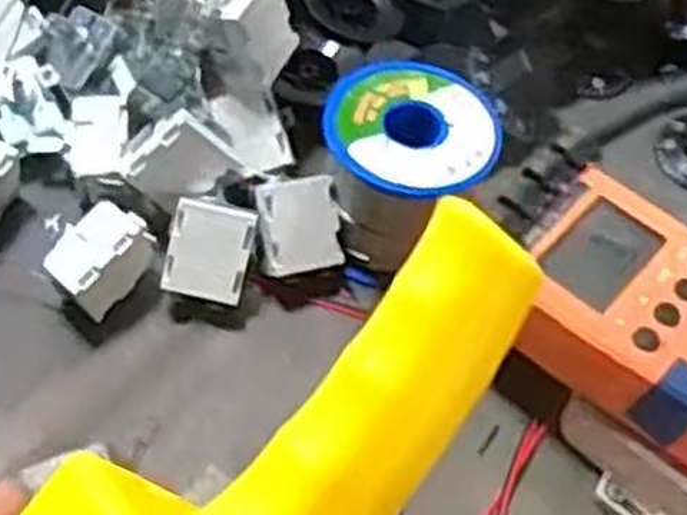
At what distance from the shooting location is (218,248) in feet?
1.32

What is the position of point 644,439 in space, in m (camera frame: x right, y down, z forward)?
(0.101, 0.063, 0.371)

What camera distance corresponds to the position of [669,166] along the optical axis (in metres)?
0.49

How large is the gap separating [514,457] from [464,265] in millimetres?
176

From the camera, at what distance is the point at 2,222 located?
0.43m

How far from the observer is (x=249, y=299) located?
0.42 meters

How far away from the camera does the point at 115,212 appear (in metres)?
0.40

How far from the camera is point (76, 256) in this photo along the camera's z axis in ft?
1.29

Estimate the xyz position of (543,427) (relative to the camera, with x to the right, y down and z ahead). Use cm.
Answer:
(7.4, 6.4, 40.7)

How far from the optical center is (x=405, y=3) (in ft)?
1.66

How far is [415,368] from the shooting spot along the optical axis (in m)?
0.24

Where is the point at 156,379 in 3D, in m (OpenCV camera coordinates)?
(-0.071, 0.047, 0.396)

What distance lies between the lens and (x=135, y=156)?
0.41 metres
